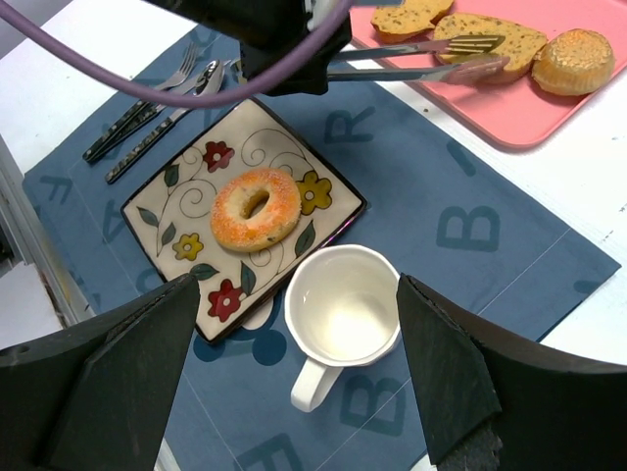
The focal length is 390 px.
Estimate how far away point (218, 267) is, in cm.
40.5
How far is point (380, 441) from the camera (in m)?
0.324
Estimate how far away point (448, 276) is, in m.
0.356
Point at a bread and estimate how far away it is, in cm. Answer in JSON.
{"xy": [575, 63], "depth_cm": 35.4}
